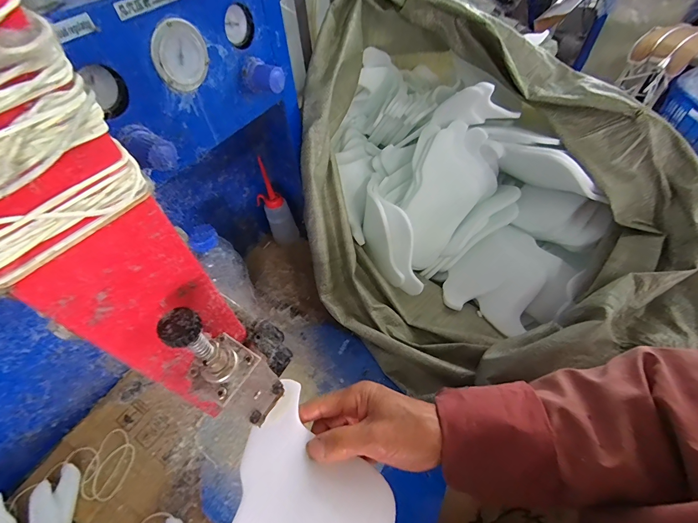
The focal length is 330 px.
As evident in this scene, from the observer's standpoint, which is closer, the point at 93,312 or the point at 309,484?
the point at 93,312

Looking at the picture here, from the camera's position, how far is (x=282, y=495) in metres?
0.266

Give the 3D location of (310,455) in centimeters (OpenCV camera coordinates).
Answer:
(-3.3, 16.8, 28.8)

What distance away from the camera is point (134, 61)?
0.940ft

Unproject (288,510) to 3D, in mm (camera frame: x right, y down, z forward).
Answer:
(-48, 195, 261)

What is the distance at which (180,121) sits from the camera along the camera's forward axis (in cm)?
34.2

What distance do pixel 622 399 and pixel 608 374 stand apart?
32 mm

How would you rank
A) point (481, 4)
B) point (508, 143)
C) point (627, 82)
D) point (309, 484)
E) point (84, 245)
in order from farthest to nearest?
point (481, 4) → point (627, 82) → point (508, 143) → point (309, 484) → point (84, 245)

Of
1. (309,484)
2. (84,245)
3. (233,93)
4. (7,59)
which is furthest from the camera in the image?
(233,93)

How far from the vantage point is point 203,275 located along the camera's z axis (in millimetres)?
186

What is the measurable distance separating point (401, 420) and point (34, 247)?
263 mm

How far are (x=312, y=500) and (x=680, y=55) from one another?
215.3cm

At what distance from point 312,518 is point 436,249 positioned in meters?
0.473

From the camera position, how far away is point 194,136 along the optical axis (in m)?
0.361

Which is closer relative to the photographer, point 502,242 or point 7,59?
point 7,59

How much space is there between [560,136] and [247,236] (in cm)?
58.0

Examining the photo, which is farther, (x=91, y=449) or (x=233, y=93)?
(x=91, y=449)

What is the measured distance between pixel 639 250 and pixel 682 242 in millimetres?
45

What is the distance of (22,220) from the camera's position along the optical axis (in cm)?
10.6

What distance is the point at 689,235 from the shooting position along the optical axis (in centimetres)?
43.9

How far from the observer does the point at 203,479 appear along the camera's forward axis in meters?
0.438

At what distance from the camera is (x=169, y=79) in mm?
314

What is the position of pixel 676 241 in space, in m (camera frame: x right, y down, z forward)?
(0.449, -0.027, 0.458)
